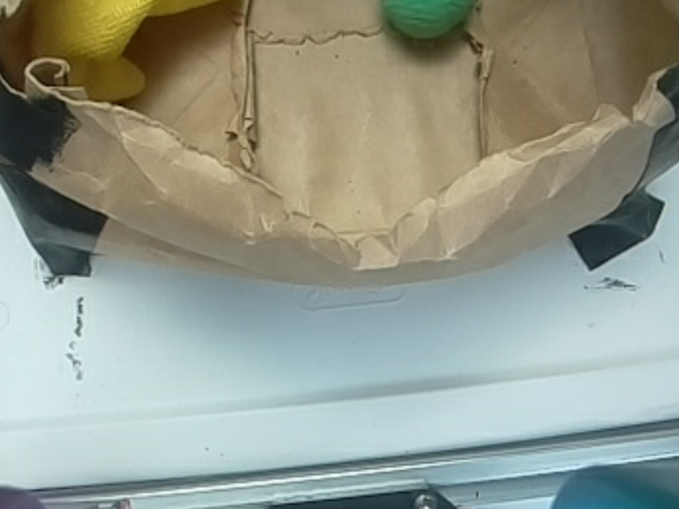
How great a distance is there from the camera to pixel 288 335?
0.956 ft

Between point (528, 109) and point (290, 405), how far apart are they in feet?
0.570

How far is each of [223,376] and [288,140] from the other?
0.366 feet

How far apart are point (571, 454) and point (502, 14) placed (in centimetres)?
20.5

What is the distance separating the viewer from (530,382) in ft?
0.964

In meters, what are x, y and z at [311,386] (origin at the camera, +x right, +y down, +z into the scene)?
(-0.012, 0.059, 0.289)

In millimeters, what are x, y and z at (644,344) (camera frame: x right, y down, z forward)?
(140, 41, 302)

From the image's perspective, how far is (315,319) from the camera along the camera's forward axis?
0.962 ft

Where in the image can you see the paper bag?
(335,211)

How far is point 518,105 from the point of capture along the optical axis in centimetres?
30.8

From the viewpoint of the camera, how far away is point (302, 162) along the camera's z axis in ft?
0.984

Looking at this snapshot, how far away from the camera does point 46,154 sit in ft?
0.563

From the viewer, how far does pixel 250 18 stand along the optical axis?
0.310 meters

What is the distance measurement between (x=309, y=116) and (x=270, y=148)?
0.077ft

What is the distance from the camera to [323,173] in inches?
11.80
